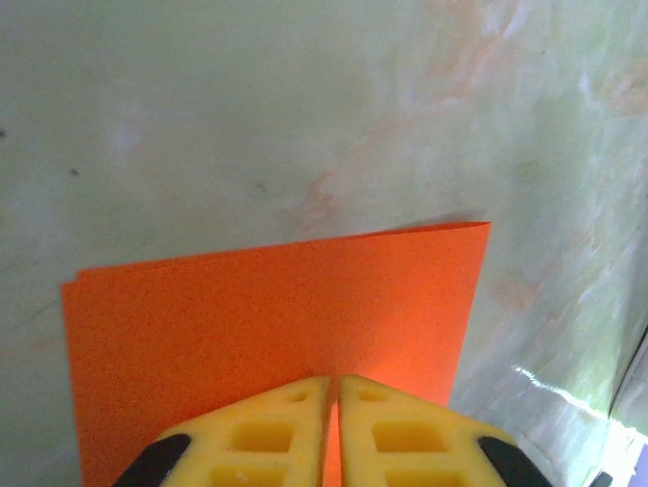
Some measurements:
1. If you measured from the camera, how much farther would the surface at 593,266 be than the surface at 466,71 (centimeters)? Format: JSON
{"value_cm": 10}
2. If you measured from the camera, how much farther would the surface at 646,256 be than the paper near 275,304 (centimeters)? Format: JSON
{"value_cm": 18}
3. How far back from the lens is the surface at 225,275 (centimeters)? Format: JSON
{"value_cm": 7}
